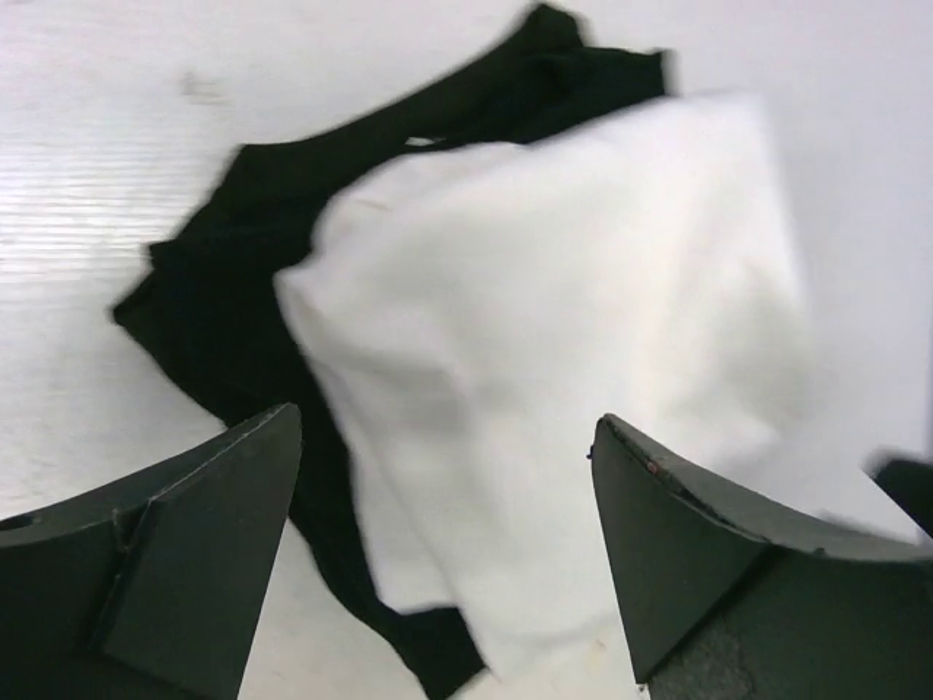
Right now, the black t-shirt at column 201, row 314 is 11.5 centimetres from the gripper tips.
The white cloth at column 497, row 295 lies roughly 7.7 centimetres from the fingertips.
